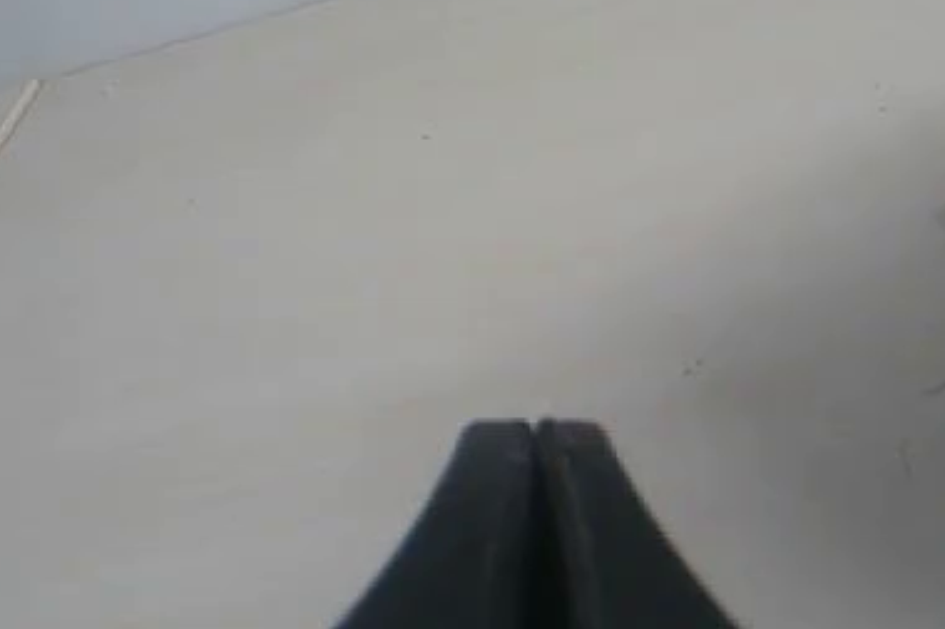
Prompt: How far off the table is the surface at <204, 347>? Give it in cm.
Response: 0.0

